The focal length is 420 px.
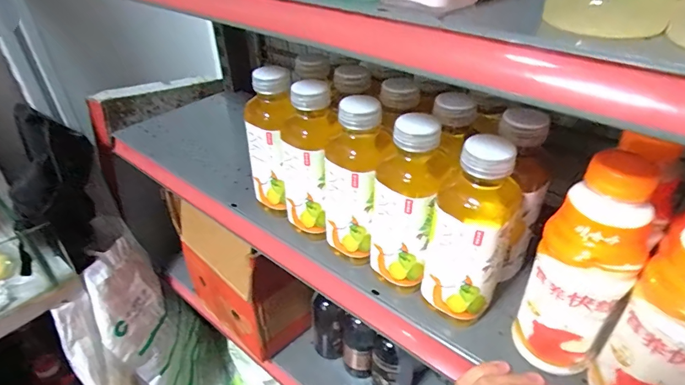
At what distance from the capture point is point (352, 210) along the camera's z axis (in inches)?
17.33

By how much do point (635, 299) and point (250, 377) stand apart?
0.88m

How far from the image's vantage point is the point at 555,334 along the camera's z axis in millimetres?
348

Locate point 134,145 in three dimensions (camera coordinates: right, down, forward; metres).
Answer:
(-0.395, -0.089, 0.805)

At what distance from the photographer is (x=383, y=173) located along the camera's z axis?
404 millimetres

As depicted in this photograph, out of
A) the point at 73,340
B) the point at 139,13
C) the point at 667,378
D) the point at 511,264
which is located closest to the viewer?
the point at 667,378

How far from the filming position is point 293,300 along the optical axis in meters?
0.69

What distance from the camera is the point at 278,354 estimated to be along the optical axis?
754 millimetres

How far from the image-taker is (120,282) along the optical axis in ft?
2.60

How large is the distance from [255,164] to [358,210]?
161 millimetres

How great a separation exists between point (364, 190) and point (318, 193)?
0.242ft

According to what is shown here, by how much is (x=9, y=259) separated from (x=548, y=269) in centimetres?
86.3

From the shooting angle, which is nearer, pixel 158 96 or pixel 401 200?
pixel 401 200

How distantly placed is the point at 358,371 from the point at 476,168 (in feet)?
1.65

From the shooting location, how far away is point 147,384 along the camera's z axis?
0.83 meters

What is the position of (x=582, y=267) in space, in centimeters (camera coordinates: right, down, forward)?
(17.1, 5.3, 30.1)

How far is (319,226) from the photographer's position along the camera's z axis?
1.623 ft

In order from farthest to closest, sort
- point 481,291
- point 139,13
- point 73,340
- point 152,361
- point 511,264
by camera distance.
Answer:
point 152,361, point 73,340, point 139,13, point 511,264, point 481,291

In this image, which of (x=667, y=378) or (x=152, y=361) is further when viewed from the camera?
(x=152, y=361)

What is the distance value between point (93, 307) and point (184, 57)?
0.50 metres

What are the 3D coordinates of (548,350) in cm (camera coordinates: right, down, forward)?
(17.2, 13.2, 35.3)

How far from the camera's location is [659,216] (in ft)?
1.08

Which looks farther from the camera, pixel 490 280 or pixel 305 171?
pixel 305 171
